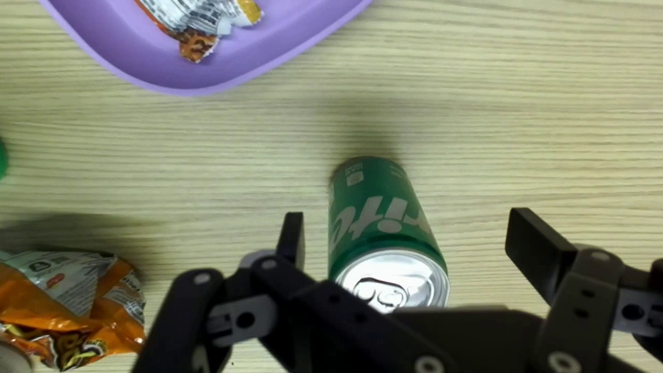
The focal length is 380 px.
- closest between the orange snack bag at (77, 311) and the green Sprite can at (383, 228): The green Sprite can.
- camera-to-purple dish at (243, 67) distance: 0.203 m.
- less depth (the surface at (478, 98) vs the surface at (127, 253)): The surface at (478, 98).
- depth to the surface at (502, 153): 0.256 m.
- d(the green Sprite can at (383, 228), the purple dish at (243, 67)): 0.113 m.
